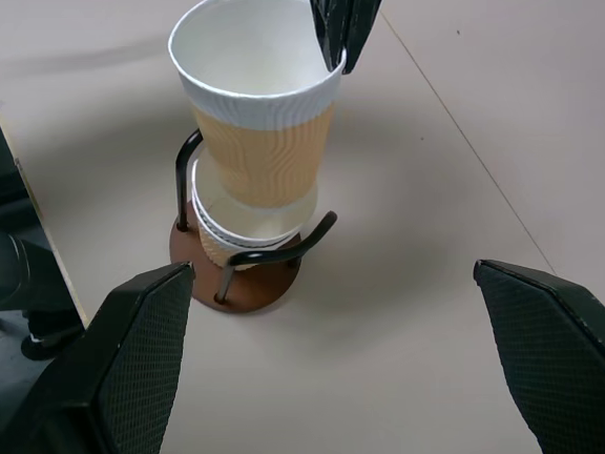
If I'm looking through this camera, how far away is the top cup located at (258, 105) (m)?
0.150
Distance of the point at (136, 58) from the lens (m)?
0.372
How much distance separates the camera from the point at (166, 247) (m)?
0.322
